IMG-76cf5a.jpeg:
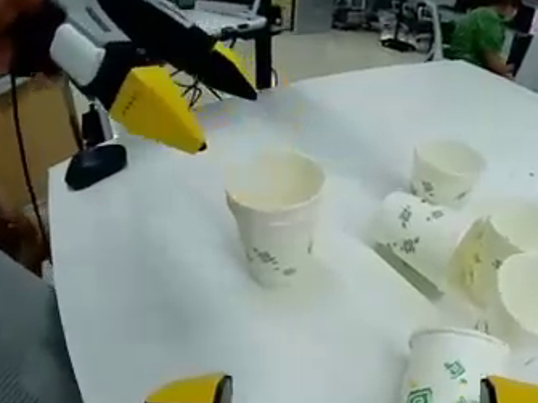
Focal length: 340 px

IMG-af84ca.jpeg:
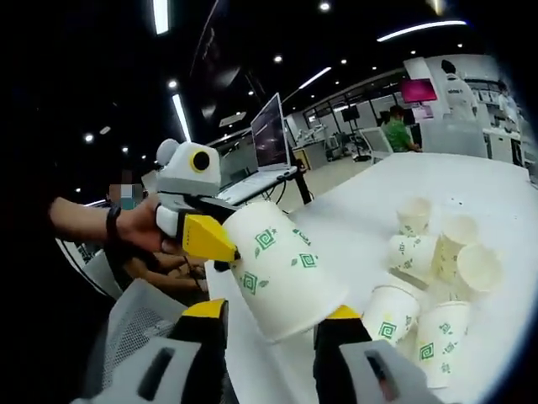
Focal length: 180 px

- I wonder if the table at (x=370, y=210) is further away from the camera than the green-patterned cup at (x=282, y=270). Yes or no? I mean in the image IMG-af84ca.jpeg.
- Yes
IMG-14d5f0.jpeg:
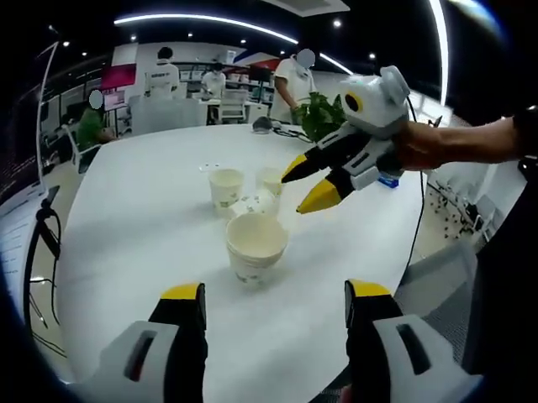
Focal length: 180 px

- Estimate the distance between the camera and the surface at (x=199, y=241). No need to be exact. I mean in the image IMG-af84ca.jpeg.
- 11 cm
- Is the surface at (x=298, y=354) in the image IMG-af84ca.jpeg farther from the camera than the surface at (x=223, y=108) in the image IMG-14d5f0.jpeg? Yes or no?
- No
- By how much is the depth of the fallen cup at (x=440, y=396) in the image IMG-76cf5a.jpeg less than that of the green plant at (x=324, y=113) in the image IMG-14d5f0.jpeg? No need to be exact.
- 56 cm
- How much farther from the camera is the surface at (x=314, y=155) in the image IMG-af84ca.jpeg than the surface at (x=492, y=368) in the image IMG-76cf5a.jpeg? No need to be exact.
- 427 cm
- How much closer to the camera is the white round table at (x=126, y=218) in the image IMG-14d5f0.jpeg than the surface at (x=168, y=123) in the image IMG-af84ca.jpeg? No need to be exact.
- 280 cm
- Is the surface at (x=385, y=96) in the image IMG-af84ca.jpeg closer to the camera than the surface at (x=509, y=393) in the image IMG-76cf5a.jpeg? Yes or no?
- No
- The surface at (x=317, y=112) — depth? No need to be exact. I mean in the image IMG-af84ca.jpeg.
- 512 cm
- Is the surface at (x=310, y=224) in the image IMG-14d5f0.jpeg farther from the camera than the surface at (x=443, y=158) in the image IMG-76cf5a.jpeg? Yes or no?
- Yes
